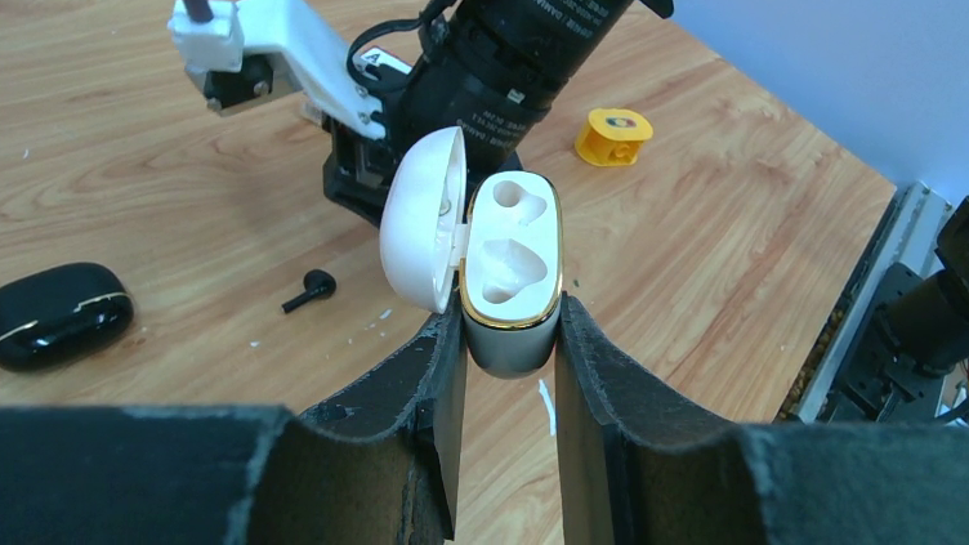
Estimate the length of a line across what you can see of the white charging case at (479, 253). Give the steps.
Physical size ≈ 4.2 cm
Edge pixels: (388, 197), (560, 302)
Size in pixels = √((560 − 388)² + (302 − 197)²) = 202 px
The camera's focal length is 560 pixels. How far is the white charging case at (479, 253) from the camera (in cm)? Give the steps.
Depth = focal length × physical size / size in pixels = 560 × 4.2 / 202 = 11.6 cm
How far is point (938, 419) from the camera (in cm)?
41.4
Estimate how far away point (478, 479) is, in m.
0.279
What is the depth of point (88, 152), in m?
0.321
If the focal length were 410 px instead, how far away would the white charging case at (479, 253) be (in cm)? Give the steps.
Depth = focal length × physical size / size in pixels = 410 × 4.2 / 202 = 8.5 cm
